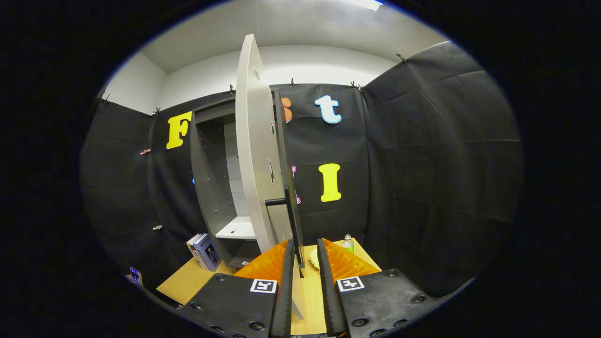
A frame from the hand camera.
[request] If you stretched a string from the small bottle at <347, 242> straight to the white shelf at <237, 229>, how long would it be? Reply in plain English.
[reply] Measured in 3D, the distance from the small bottle at <347, 242> to the white shelf at <237, 229> is 20.4 inches.
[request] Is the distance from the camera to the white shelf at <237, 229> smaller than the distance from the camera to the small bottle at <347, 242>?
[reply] Yes
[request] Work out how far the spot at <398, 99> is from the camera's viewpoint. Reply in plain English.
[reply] The camera sees the spot at <398, 99> at a depth of 28.9 inches.
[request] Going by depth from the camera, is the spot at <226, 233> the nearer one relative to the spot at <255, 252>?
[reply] Yes
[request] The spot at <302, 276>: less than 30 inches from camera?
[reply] Yes
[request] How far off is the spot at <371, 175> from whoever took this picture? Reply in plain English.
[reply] The distance between the lens and the spot at <371, 175> is 44.7 inches.
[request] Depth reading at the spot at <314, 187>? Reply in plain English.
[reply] Looking through the camera, the spot at <314, 187> is about 42.6 inches away.
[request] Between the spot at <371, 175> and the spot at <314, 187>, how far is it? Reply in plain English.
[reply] In the real scene, the spot at <314, 187> and the spot at <371, 175> are separated by 18.6 inches, point to point.
